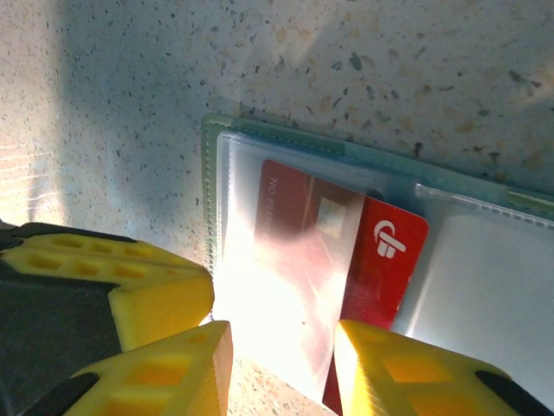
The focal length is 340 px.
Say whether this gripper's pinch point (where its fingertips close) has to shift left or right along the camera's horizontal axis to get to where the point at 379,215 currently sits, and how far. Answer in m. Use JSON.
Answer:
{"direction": "right", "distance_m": 0.026}

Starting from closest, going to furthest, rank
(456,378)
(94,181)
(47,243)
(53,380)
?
(456,378), (53,380), (47,243), (94,181)

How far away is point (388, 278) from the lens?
9.5 centimetres

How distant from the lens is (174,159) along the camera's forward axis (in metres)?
0.163

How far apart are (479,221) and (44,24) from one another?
0.265 meters

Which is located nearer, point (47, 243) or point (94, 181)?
point (47, 243)

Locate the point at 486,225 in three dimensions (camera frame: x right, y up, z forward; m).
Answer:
(0.048, -0.003, 0.078)

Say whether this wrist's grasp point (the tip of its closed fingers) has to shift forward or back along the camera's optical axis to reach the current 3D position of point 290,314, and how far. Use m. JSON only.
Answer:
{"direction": "forward", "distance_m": 0.033}

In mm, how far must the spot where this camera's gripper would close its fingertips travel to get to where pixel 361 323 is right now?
22

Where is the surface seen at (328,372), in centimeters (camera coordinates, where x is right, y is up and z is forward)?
(1.8, -5.8, 12.1)

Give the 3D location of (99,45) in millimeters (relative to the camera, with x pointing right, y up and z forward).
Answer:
(-94, 88, 177)

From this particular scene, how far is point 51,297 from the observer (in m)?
0.088

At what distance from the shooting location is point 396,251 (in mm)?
91

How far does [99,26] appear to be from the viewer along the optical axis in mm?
172

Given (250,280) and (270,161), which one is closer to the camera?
(270,161)

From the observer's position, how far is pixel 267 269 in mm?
128

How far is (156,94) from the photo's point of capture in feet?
0.517

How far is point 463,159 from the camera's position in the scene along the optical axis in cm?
8.4

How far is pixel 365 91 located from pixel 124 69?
0.431 ft

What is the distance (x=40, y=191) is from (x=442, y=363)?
369mm

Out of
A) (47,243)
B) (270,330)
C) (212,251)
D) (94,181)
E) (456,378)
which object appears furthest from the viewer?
(94,181)

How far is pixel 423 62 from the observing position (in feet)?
0.272

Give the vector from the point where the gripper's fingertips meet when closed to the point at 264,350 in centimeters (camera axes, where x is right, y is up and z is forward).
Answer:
(-0.7, -2.6, 5.4)

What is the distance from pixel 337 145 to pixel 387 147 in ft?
0.051

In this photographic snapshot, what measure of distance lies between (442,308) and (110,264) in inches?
3.96

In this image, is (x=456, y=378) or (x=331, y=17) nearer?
(x=456, y=378)
